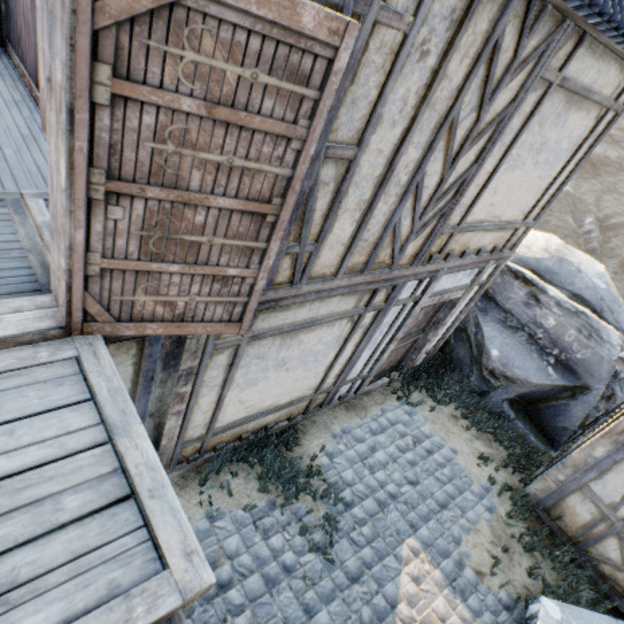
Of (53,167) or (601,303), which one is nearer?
(53,167)

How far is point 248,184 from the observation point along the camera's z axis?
2.53 m

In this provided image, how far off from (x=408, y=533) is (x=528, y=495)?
2.49m

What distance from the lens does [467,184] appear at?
182 inches

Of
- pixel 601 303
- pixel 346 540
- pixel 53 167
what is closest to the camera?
pixel 53 167

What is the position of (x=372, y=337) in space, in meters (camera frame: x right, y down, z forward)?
(0.88, 0.37, 6.13)

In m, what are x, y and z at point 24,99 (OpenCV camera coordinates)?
(-3.32, -2.45, 5.15)

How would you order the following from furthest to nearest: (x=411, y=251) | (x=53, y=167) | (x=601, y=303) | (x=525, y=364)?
(x=601, y=303) > (x=525, y=364) > (x=411, y=251) > (x=53, y=167)

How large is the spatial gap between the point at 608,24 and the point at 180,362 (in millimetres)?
4183

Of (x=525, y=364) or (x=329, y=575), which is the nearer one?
(x=329, y=575)

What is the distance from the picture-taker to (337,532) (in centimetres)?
571

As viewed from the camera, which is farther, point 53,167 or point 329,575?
point 329,575

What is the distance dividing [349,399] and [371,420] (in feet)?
1.70

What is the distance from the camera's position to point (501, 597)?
5.81 m

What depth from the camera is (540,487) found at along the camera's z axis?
7.00 metres

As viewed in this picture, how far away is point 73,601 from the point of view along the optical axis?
1.90 metres

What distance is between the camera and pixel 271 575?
16.6 feet

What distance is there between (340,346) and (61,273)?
3720mm

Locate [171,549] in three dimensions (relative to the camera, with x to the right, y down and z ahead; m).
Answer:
(-0.70, 1.19, 2.14)

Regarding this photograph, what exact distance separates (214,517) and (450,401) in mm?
5122

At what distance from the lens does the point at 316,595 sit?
16.6 feet

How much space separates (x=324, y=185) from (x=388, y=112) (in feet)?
2.36

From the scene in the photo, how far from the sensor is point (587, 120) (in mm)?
5262
